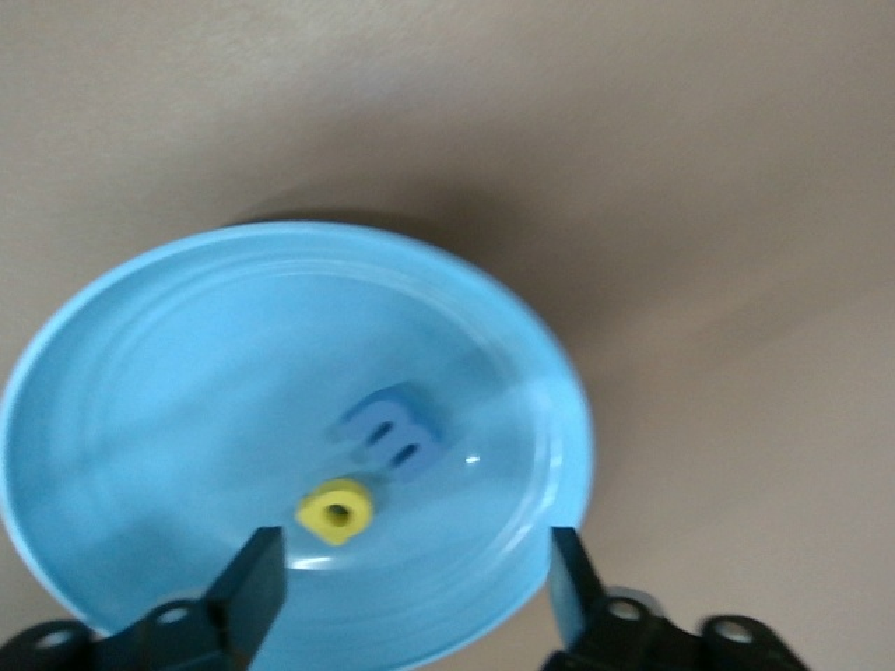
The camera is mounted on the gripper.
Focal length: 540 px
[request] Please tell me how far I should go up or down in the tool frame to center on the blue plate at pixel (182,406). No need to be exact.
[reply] 0.04 meters up
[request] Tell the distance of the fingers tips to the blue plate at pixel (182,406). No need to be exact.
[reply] approximately 0.09 meters
